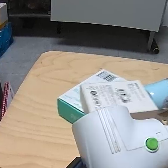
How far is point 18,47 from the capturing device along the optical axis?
4.381 ft

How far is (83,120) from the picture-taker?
0.420ft

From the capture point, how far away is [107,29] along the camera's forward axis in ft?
5.221

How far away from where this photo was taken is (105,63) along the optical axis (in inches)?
16.79

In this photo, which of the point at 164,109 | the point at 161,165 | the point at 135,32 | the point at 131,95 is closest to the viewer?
the point at 161,165

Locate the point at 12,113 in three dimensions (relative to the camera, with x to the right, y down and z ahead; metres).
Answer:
(-0.104, 0.039, 0.306)

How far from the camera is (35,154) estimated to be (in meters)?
0.248

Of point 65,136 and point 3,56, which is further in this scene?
point 3,56

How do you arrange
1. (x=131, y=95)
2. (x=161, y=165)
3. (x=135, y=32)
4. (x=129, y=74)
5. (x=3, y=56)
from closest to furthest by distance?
(x=161, y=165)
(x=131, y=95)
(x=129, y=74)
(x=3, y=56)
(x=135, y=32)

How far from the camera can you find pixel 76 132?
132 mm

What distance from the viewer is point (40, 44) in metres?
1.371

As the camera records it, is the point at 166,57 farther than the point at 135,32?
No

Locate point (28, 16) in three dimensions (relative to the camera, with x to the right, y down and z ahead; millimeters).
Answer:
(-359, -427, 1333)

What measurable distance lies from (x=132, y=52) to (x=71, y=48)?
0.371 metres

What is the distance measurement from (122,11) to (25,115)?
976 millimetres

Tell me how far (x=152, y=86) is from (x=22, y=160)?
0.643ft

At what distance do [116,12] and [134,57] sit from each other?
299 millimetres

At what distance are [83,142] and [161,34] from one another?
1671mm

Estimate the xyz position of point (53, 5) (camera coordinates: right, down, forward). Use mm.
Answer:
(-177, -429, 1151)

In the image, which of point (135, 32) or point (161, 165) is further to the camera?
point (135, 32)

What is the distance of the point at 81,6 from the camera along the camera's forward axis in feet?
3.751

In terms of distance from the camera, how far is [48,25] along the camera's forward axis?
1.619 metres

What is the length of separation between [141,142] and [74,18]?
1.141m
